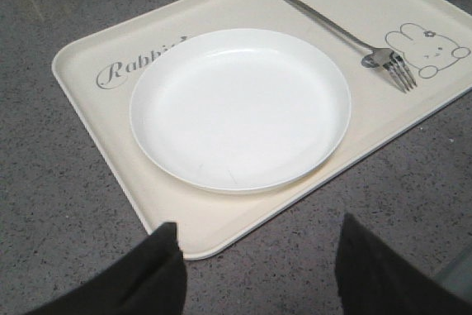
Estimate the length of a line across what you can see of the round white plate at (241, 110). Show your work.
True size ~ 18.1 cm
Edge pixels: (130, 111), (350, 111)
Apparent size = 350 - 130 = 220 px
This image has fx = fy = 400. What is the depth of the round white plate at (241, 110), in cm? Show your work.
Depth = focal length * true size / apparent size = 400 * 18.1 / 220 = 32.9 cm
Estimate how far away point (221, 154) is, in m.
0.326
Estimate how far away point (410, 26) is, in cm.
42.0
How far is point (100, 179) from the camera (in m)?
0.318
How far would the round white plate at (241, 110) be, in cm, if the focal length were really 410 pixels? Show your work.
Depth = focal length * true size / apparent size = 410 * 18.1 / 220 = 33.7 cm
